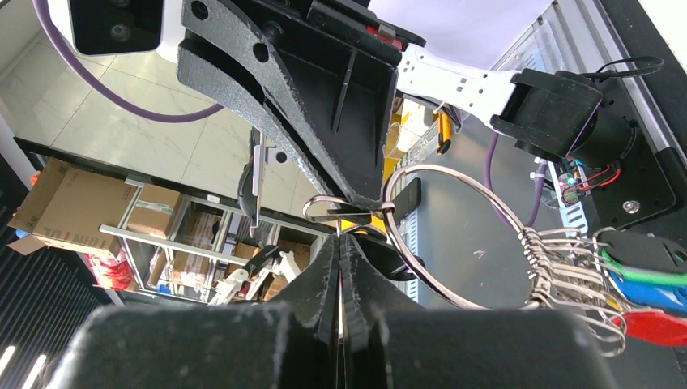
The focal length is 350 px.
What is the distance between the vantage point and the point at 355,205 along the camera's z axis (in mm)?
136

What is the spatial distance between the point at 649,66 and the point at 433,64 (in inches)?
9.20

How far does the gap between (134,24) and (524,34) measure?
0.644 m

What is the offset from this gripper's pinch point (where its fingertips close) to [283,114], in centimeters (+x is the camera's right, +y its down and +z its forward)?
(-2.4, -5.3, 0.0)

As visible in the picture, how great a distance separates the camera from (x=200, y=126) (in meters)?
2.561

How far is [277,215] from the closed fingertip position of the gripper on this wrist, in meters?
2.468

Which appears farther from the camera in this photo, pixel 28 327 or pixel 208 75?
pixel 28 327

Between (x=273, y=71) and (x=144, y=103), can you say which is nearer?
(x=273, y=71)

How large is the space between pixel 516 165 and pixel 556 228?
13.1 centimetres

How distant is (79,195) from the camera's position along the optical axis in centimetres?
220.6

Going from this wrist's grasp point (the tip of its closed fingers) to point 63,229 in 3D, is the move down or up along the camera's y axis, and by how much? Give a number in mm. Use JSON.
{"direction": "down", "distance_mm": 179}

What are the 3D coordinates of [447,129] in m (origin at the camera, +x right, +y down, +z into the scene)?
(0.219, -0.144, 0.739)

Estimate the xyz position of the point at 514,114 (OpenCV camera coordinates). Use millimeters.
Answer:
(182, -88, 370)

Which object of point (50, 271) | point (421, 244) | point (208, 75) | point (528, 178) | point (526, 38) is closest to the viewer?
point (208, 75)

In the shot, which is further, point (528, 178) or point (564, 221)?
point (528, 178)

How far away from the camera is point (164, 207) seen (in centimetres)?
227.4

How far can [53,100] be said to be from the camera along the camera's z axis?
7.585ft

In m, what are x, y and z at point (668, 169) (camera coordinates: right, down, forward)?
(0.317, -0.027, 0.338)

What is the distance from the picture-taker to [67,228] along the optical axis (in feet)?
6.970

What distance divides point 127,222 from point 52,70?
48.48 inches

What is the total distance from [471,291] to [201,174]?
2.254m

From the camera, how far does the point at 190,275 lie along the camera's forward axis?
2425 mm

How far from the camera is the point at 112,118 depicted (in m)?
2.380

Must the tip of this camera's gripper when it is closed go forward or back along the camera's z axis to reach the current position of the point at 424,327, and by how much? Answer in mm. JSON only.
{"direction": "back", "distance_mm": 118}

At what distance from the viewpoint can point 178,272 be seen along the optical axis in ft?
7.888

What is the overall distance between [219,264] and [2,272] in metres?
1.347

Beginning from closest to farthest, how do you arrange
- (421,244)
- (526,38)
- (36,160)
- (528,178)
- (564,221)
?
(564,221)
(528,178)
(526,38)
(421,244)
(36,160)
